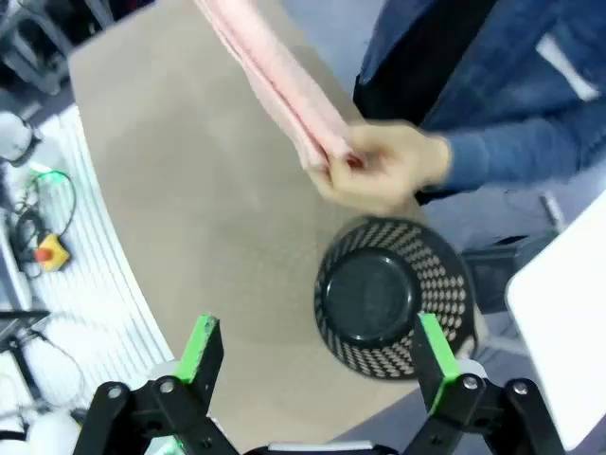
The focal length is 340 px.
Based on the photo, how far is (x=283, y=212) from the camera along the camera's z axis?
69.4 cm

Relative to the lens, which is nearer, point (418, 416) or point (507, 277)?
point (507, 277)

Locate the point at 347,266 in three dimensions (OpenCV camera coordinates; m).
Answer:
(0.086, 0.065, 0.667)

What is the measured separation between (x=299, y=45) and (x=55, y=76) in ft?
5.746

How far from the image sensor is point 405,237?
0.556 meters

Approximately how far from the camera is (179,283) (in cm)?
66.5

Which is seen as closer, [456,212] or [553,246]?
[553,246]

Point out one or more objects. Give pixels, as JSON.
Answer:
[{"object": "towel", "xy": [276, 90]}]

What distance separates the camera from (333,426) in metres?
0.625

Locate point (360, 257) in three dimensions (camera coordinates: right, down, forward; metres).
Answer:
(0.110, 0.046, 0.663)

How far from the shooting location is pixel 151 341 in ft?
2.544

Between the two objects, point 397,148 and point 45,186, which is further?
point 45,186

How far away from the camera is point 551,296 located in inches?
26.79

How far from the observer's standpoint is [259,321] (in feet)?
2.157

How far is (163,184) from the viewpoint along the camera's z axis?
2.284ft

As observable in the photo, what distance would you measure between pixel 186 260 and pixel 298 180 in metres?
0.284

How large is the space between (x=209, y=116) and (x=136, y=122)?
183 mm

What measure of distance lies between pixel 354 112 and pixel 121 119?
21.82 inches
